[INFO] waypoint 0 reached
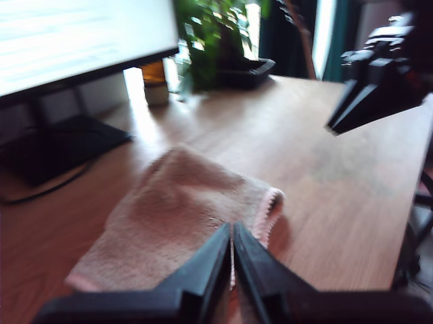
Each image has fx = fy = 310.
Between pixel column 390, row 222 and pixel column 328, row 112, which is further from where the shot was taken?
Pixel column 328, row 112 sits farther back.
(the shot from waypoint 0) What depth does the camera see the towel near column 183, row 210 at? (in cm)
The camera is 34.8 cm from the towel near column 183, row 210.
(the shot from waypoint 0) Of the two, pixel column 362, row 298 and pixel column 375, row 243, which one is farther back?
Probably pixel column 375, row 243.
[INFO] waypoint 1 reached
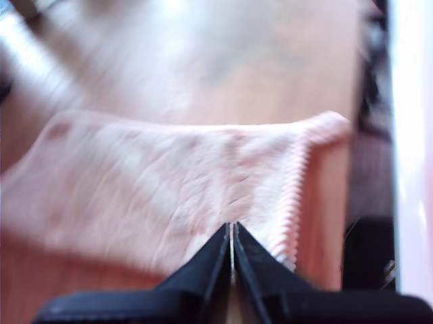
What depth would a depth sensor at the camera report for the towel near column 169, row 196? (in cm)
It's about 25.5 cm away.
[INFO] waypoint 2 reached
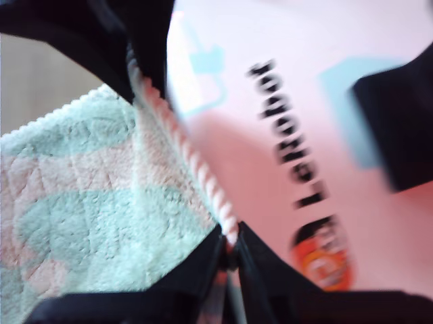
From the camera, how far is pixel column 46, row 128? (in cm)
I'd say 20.6 cm.
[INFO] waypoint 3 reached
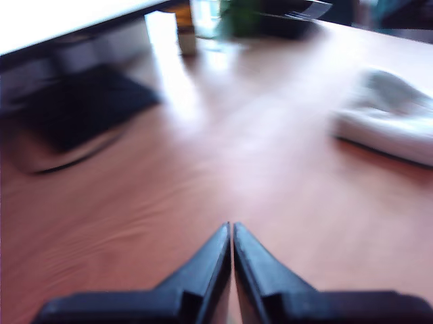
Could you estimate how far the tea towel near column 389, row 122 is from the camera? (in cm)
I'd say 38.3 cm.
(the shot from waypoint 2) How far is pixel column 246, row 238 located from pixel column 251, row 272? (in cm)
About 2.1 cm apart.
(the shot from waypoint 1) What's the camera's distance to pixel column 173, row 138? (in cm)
28.7 cm.
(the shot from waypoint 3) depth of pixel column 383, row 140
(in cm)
Somewhere near 36.7 cm.
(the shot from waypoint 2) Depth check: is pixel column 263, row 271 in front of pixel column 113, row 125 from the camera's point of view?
Yes.
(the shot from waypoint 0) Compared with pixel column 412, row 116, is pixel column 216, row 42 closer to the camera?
No.
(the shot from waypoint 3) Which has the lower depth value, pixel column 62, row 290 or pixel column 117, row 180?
Pretty sure it's pixel column 62, row 290.
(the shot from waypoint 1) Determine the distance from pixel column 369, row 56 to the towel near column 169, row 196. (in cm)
Just about 23.3 cm.
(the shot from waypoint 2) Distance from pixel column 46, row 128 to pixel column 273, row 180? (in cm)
That's roughly 15.8 cm.
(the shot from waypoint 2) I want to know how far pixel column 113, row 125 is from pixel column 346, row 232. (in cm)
Roughly 17.1 cm.
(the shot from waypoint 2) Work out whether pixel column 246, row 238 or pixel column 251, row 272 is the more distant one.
It's pixel column 246, row 238.
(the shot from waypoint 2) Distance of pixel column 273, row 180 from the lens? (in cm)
It's roughly 21.4 cm from the lens.
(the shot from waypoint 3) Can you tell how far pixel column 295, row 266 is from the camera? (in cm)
Depth: 27.3 cm.
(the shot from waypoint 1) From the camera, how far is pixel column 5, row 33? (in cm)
I'd say 52.0 cm.
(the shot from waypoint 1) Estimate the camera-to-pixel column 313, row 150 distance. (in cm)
Around 25.7 cm.
